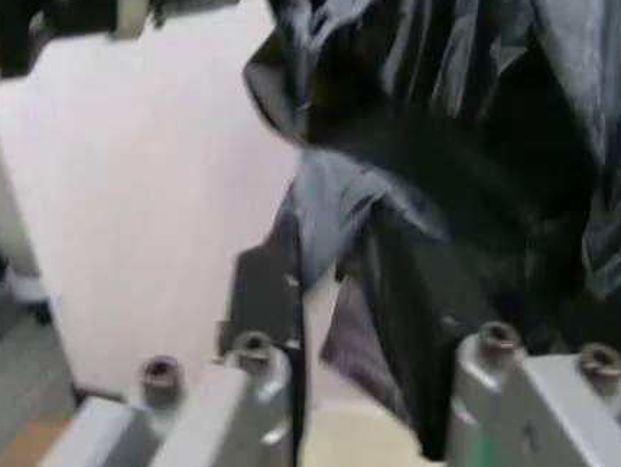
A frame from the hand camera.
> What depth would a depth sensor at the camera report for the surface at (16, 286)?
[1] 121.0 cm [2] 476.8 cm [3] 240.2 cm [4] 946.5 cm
[1]
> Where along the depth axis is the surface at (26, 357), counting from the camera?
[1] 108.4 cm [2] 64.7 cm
[1]
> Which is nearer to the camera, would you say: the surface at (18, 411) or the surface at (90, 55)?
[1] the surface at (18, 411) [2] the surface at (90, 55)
[2]
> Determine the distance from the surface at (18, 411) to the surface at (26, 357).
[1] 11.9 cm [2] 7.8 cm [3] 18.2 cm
[3]
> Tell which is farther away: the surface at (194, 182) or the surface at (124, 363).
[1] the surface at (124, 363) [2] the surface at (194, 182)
[1]
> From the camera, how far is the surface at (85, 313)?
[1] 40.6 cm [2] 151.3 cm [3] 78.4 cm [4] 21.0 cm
[3]
